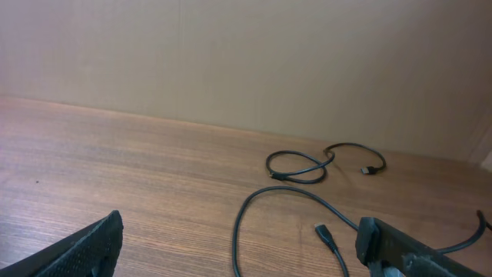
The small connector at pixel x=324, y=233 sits 0.284 m from the gripper's fingertips.
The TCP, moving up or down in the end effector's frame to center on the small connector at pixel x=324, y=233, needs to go 0.188 m down.
